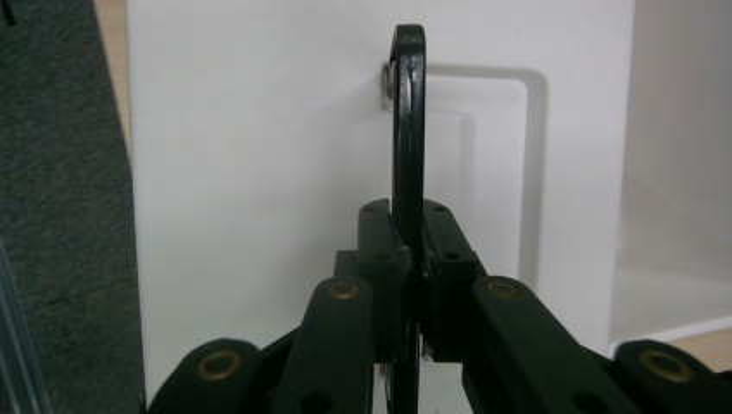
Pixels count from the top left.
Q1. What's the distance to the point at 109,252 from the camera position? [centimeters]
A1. 88.9 centimeters.

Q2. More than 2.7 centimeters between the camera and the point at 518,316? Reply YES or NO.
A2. YES.

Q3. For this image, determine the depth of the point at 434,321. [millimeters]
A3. 81 millimeters.

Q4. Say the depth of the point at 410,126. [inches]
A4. 3.5 inches.

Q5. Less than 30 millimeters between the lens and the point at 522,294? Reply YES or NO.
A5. NO.

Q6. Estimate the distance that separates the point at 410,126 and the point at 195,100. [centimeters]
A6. 11.1 centimeters.

